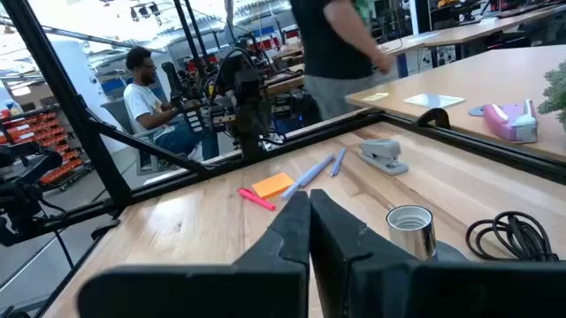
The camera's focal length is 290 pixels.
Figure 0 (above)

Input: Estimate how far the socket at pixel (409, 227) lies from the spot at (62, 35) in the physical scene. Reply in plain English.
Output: Roughly 4.924m in a straight line.
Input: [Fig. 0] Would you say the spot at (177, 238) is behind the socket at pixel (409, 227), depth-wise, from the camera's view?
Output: yes
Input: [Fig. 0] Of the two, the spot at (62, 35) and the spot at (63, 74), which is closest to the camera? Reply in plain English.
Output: The spot at (63, 74) is closer.
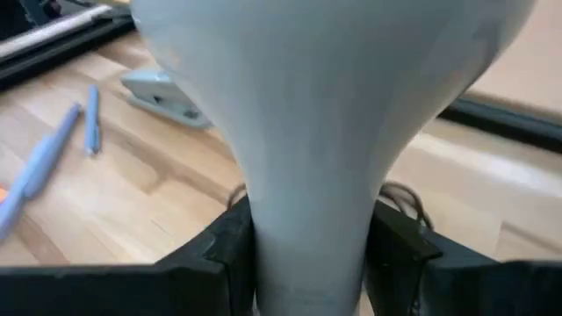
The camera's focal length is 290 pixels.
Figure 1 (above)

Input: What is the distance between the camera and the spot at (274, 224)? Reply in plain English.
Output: 0.070m.
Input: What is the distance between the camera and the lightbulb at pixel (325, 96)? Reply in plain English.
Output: The lightbulb at pixel (325, 96) sits about 0.051m away.
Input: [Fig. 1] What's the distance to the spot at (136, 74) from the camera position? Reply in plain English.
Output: Estimated at 0.329m.
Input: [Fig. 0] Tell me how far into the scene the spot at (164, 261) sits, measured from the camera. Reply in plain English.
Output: 0.445m, roughly.
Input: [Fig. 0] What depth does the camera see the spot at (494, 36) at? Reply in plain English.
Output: That's 2.399m.
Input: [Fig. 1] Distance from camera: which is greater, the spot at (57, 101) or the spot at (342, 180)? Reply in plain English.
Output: The spot at (57, 101), by depth.
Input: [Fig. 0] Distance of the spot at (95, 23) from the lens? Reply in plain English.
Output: I'd say 3.889m.
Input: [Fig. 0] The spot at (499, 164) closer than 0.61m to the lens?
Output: yes
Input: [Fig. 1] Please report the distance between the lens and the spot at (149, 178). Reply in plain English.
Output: About 0.270m from the camera.
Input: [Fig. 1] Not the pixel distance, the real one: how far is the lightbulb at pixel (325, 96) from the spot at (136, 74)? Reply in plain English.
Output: That's roughly 0.337m.
